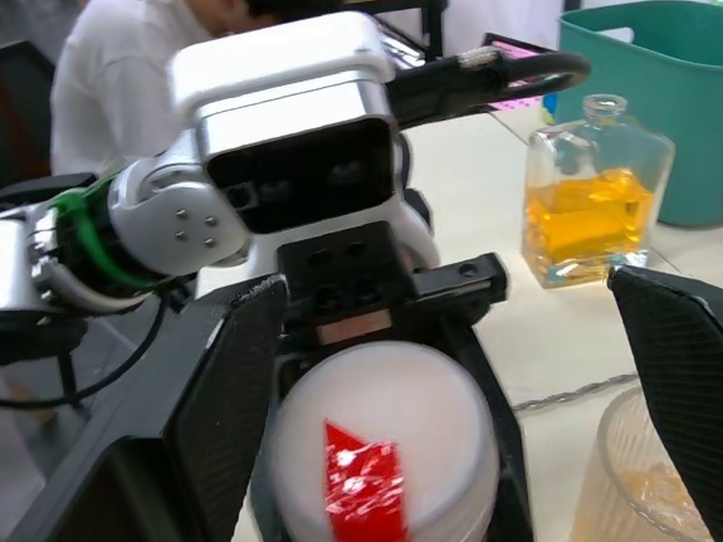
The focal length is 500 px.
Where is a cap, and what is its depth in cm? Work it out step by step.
Pixel: (371, 455)
Opposite edges: (270, 448), (496, 448)
Apparent size = 496 − 270 = 226 px
True size ≈ 3.9 cm
Depth = focal length × true size / apparent size = 500 × 3.9 / 226 = 8.6 cm
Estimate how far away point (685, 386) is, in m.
0.07
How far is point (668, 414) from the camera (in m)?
0.08
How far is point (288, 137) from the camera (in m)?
0.10
